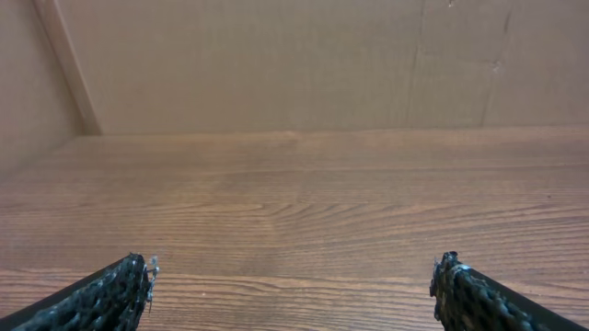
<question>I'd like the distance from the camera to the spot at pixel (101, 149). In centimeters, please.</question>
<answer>60.1cm</answer>
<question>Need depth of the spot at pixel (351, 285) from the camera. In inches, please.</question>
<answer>11.2in</answer>
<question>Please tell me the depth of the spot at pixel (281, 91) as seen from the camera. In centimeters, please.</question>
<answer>58.7cm</answer>
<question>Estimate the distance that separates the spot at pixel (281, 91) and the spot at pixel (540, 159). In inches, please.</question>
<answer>17.8in</answer>
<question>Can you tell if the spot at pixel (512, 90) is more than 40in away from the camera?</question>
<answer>no</answer>
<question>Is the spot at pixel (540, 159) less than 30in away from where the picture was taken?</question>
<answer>yes</answer>
